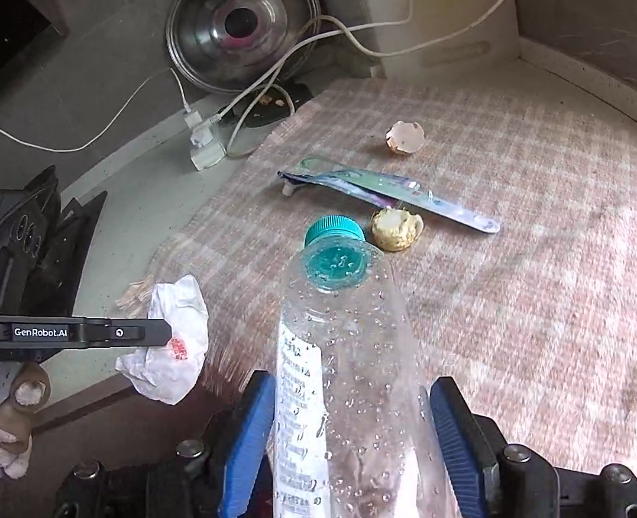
| the broken eggshell near [406, 138] z distance from camera | 0.39 meters |
| nearer of the metal lid near [243, 22] and the spot at pixel [455, 245] | the spot at pixel [455, 245] |
| the spot at pixel [362, 370] depth estimate | 0.11 meters |
| depth at the flattened silver tube near [388, 191] | 0.34 meters |
| distance from camera to the spot at pixel [360, 301] | 0.13 meters |
| farther target (the spot at pixel [156, 20], the spot at pixel [513, 393]) | the spot at pixel [156, 20] |
| the spot at pixel [395, 151] z-depth | 0.41 meters |
